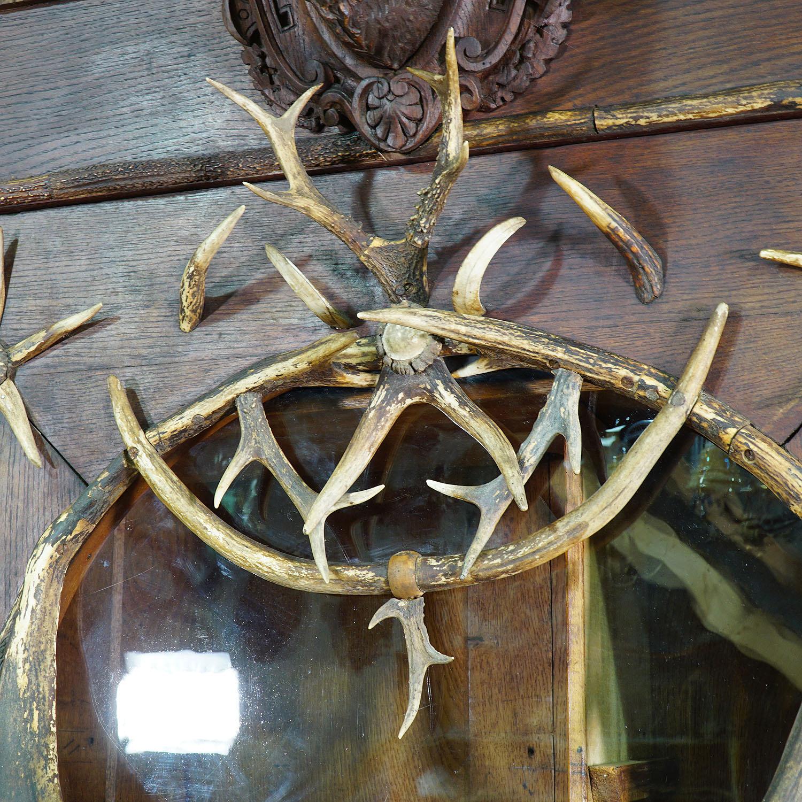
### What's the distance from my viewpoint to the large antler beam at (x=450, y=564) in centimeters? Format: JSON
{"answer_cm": 96.3}

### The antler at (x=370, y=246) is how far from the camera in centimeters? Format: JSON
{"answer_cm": 100.8}

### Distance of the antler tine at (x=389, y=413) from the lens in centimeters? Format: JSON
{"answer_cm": 98.8}

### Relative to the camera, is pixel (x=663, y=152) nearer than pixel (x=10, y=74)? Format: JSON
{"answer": true}

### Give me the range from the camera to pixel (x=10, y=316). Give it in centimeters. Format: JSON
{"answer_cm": 112.9}

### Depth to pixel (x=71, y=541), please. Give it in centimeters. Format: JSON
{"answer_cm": 105.4}

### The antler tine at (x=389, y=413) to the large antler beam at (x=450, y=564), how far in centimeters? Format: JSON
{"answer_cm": 11.6}

